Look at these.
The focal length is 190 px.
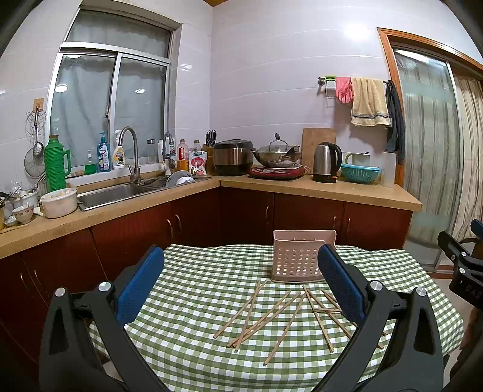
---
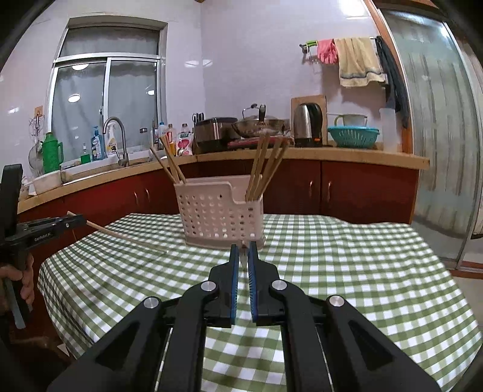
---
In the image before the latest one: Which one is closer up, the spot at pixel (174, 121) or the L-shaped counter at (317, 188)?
The L-shaped counter at (317, 188)

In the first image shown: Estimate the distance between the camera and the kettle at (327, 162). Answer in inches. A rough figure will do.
38 inches

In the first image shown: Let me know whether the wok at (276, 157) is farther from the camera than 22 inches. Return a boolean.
True

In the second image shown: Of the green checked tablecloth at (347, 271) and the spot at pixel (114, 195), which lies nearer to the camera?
The green checked tablecloth at (347, 271)

